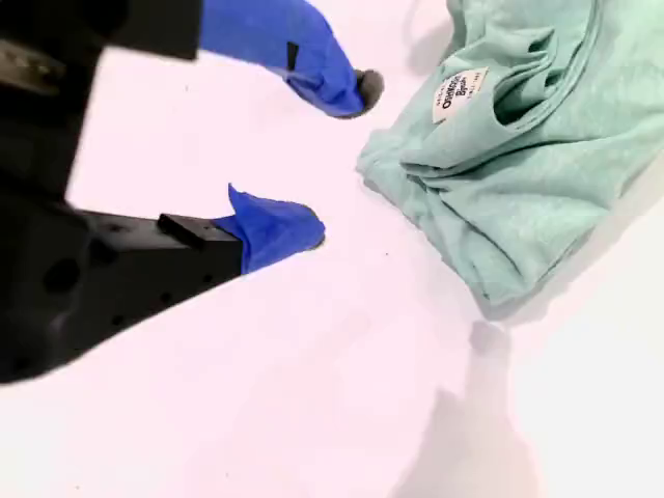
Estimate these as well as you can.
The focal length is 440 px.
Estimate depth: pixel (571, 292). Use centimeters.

16.4 centimeters

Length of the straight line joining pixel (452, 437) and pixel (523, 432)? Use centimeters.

2.7 centimeters

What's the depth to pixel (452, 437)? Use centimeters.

17.0 centimeters

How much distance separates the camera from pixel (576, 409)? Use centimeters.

14.8 centimeters

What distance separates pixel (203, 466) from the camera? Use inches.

9.9 inches

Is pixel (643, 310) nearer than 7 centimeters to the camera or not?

No

